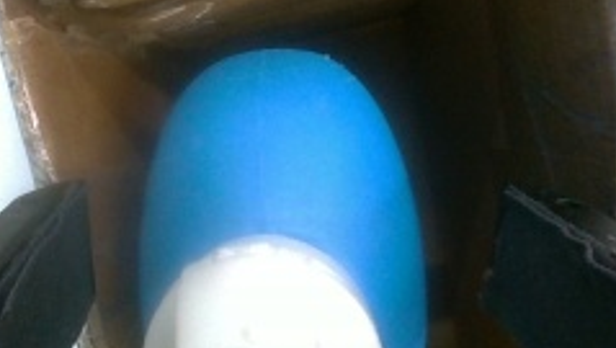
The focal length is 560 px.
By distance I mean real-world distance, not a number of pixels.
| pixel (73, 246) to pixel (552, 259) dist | 7.0 centimetres. |
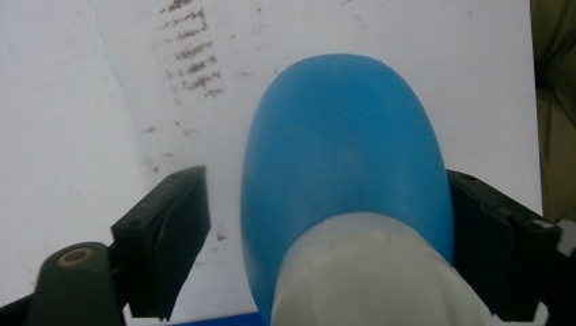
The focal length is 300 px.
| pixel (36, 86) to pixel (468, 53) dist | 32.3 centimetres. |
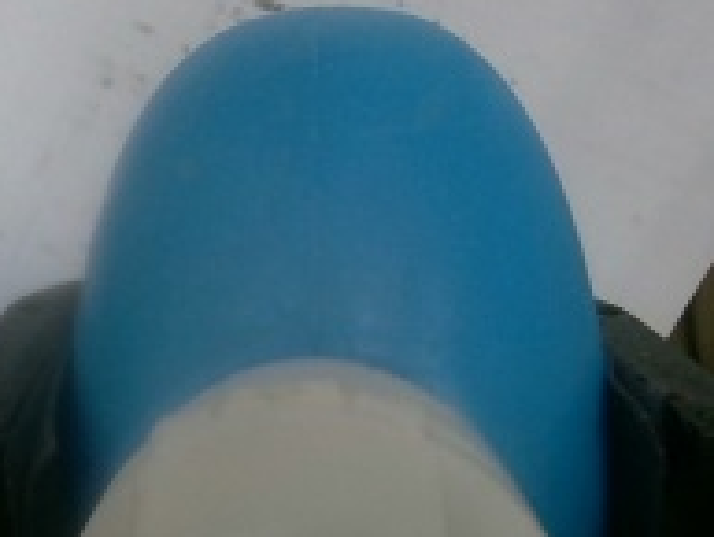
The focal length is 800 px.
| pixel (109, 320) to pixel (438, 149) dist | 3.8 centimetres. |
